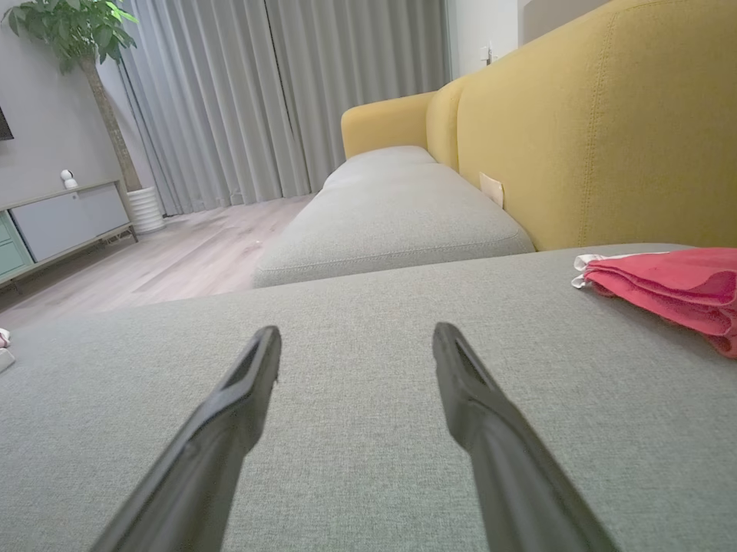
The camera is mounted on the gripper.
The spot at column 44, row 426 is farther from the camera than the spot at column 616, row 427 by 6.8 cm.
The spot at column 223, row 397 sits 7.9 cm from the camera.
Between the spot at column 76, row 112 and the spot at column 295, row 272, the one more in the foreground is the spot at column 295, row 272.
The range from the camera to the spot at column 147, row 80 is 363.4 cm.
